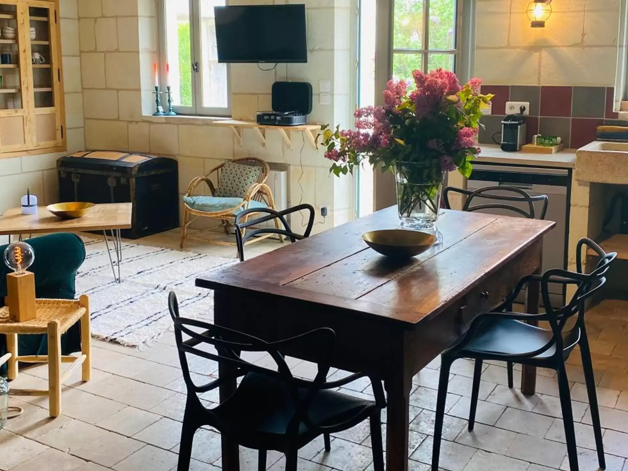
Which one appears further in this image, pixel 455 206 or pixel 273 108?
pixel 273 108

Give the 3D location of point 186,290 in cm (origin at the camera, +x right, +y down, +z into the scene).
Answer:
(-82, 35, 471)

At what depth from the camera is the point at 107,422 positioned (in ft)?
10.1

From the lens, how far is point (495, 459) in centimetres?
276

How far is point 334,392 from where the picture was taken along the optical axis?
2.27 meters

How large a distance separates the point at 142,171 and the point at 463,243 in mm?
4140

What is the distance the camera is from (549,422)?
304cm

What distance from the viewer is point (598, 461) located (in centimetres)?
271

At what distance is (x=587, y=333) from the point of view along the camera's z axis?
4.00 meters

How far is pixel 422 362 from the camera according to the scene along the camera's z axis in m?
2.12

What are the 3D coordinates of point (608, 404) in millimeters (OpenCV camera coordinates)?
(1286, 736, 3185)

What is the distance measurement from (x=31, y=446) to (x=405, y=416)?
1638 millimetres

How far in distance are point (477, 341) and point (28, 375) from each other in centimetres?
220

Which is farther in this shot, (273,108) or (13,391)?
(273,108)

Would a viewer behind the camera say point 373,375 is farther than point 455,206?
No

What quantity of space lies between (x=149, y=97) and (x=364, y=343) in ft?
17.5

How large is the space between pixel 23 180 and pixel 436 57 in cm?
407

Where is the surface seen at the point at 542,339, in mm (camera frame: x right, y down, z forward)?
(825, 374, 2620)

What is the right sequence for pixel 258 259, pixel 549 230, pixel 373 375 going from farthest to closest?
1. pixel 549 230
2. pixel 258 259
3. pixel 373 375

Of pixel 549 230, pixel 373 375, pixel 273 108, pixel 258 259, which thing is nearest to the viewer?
pixel 373 375

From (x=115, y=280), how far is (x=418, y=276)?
316 cm

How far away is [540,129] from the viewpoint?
487 centimetres

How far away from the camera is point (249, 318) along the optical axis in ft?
7.36
